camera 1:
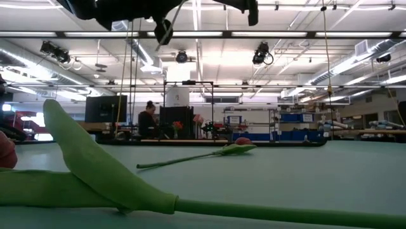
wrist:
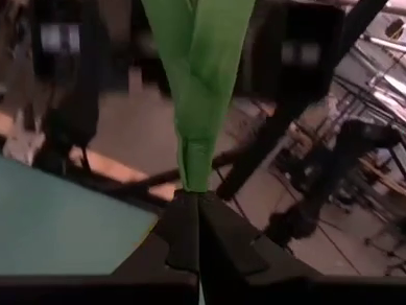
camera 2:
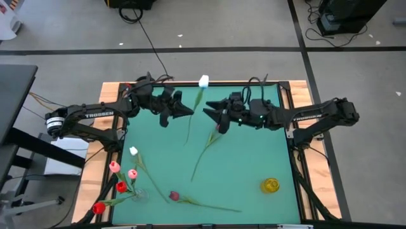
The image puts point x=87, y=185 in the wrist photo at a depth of 649 millimeters.
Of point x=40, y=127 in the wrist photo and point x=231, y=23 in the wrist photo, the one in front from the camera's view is point x=231, y=23 in the wrist photo.
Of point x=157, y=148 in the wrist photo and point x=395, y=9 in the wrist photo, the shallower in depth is point x=157, y=148 in the wrist photo.
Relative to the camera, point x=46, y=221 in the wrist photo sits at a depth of 510 millimeters.
